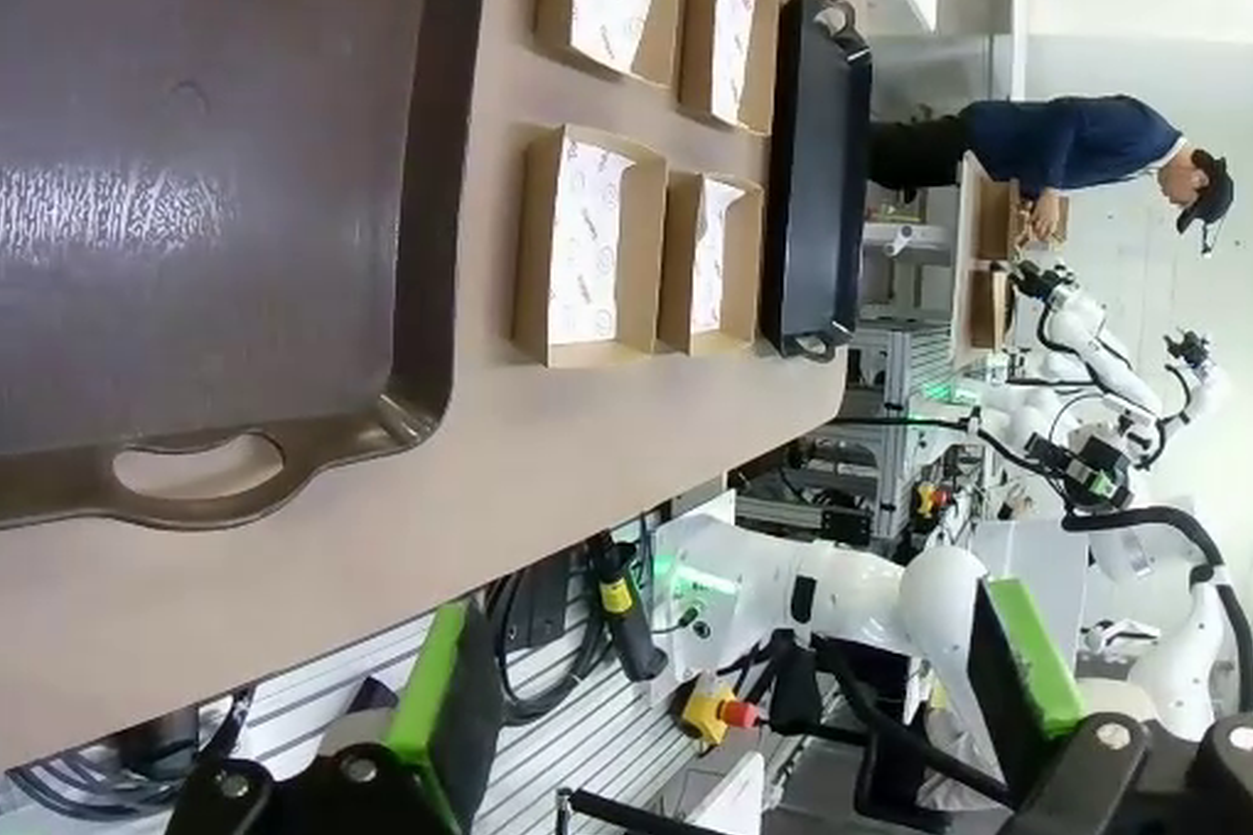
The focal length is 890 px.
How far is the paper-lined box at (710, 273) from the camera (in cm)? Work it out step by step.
Actual span ≈ 15.3 cm
Opposite edges: (705, 351), (718, 174)
Span in the image = √((718 - 705)² + (351 - 174)²) = 177 px
Depth = focal length · actual span / span in the image = 890 · 15.3 / 177 = 76.9 cm
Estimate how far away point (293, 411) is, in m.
0.361
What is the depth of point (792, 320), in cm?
95.3
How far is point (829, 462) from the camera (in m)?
2.994
